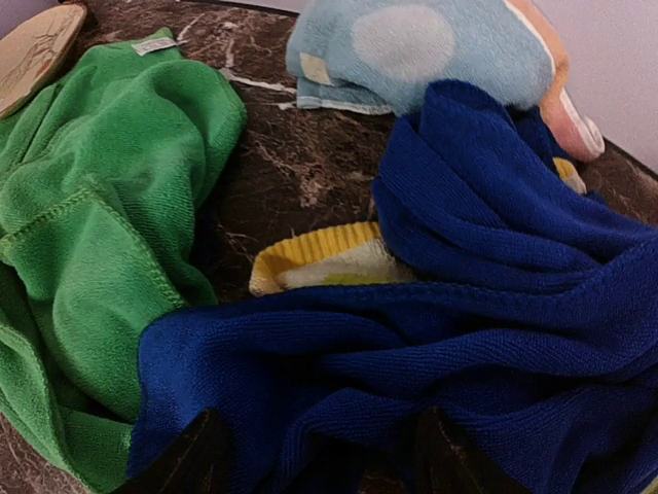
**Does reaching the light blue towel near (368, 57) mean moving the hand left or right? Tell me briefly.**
Right for the light blue towel near (368, 57).

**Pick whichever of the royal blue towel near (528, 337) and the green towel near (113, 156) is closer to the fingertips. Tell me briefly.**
The royal blue towel — that one's closer.

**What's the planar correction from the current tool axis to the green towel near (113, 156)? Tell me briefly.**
Go 11.0 cm left and 6.1 cm up.

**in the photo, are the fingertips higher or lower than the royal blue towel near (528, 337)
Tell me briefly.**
The fingertips are lower in the photo.

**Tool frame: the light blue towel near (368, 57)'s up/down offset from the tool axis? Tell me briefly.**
About 10.3 cm up.

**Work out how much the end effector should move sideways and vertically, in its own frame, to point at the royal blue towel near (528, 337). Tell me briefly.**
Shift 6.0 cm right and 2.7 cm up.

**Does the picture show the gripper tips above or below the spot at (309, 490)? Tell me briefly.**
The gripper tips appear above the spot at (309, 490) in the picture.

